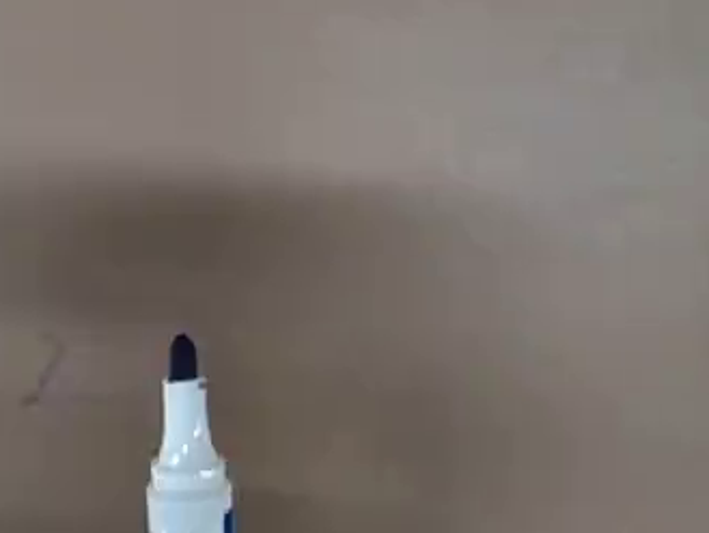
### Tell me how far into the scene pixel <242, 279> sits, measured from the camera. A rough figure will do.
20 centimeters

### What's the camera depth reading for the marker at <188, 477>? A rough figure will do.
13 centimeters

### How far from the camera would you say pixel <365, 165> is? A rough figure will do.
19 centimeters

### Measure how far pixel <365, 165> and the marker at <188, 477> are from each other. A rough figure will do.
9 centimeters

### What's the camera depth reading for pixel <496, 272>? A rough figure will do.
20 centimeters

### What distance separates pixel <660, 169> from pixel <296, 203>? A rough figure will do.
8 centimeters

